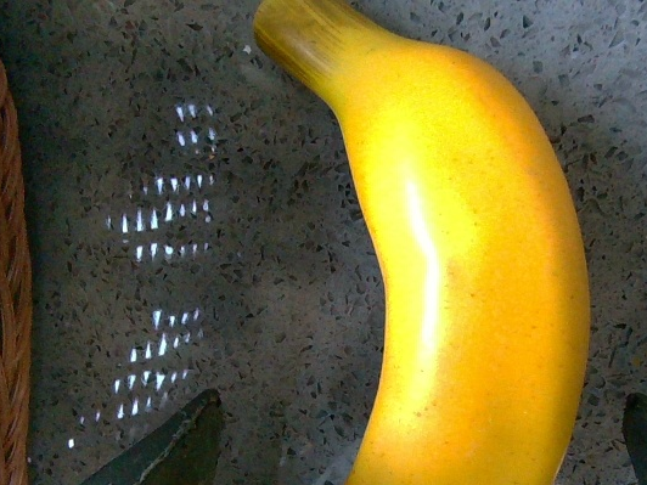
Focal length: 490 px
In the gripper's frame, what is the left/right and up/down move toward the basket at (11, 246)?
left 10.2 cm, up 2.0 cm
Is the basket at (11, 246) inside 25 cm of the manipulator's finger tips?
yes
